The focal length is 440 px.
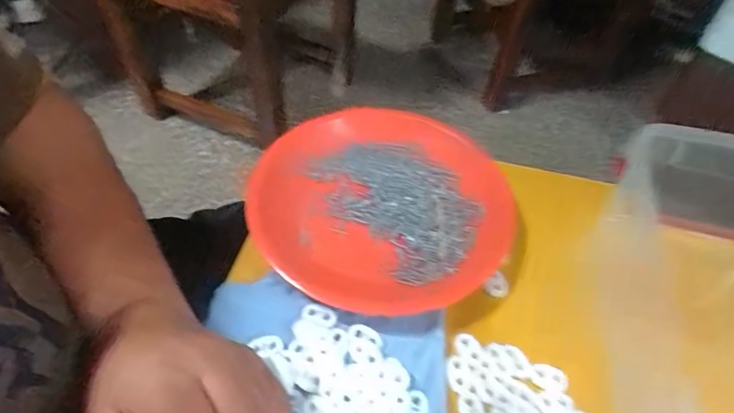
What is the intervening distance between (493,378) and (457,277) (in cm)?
6.7

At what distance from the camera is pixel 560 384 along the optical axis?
0.271 metres

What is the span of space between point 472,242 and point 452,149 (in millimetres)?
97

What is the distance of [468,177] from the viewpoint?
0.369 metres

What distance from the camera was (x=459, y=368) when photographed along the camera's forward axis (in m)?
0.275

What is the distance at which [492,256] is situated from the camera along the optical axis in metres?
0.304

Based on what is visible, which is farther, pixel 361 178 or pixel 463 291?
pixel 361 178

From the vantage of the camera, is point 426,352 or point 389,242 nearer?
point 426,352

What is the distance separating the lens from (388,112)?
1.257ft

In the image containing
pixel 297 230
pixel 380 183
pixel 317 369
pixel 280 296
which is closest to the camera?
pixel 317 369

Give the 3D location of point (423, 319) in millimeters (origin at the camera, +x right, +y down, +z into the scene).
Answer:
(37, 74, 288)

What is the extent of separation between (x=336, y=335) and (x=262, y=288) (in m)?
0.060

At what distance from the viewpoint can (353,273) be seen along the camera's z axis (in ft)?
1.000

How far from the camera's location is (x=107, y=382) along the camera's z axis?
0.190m

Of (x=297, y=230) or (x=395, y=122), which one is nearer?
(x=297, y=230)

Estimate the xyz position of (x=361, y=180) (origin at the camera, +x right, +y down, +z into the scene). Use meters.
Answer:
(-0.004, -0.021, 0.364)

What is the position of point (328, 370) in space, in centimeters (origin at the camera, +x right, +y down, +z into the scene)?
(-2.3, 9.9, 26.8)

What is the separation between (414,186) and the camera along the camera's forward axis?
36.0cm

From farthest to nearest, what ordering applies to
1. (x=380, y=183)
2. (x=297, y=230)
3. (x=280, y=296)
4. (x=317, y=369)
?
(x=380, y=183) > (x=297, y=230) > (x=280, y=296) > (x=317, y=369)

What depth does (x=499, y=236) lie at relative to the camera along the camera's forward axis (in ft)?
1.051

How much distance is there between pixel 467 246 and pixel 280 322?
141 millimetres

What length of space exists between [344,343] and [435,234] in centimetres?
10.7
